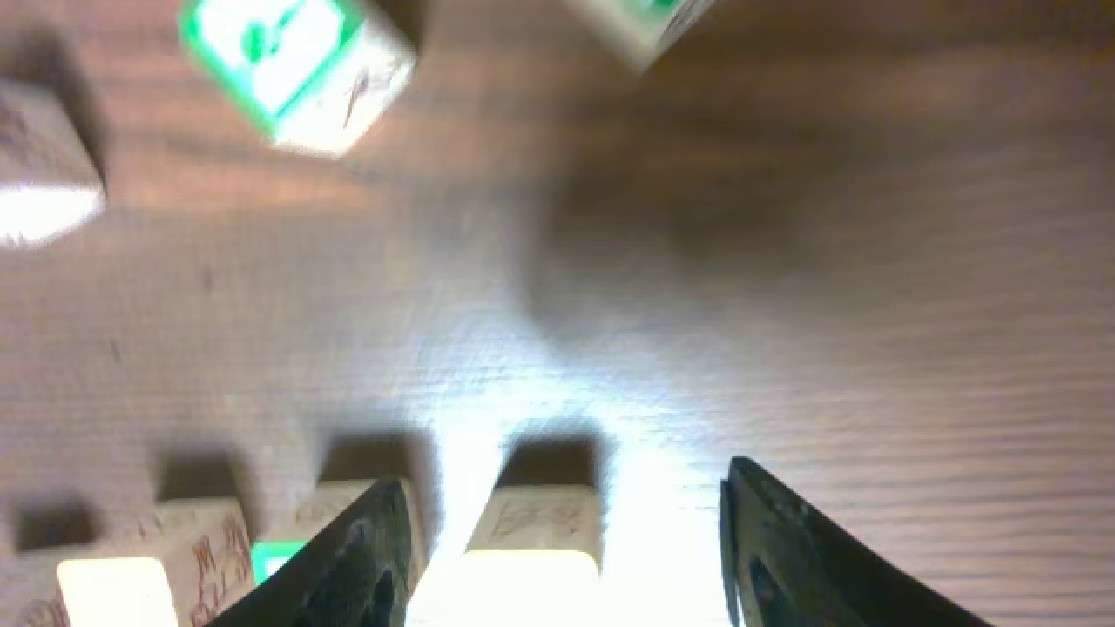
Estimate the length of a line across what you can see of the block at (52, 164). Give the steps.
Actual size ~ 3.9 cm
Endpoints: (52, 94), (52, 239)
Apparent size = 239 - 94 = 145 px
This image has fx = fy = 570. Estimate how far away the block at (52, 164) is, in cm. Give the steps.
Distance from the camera = focal length * actual size / apparent size = 570 * 3.9 / 145 = 15.3 cm
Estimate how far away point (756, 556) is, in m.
0.081
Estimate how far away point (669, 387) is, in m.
0.145
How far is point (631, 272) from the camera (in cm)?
14.1
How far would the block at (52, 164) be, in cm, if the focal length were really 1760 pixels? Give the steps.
Distance from the camera = focal length * actual size / apparent size = 1760 * 3.9 / 145 = 47.3 cm
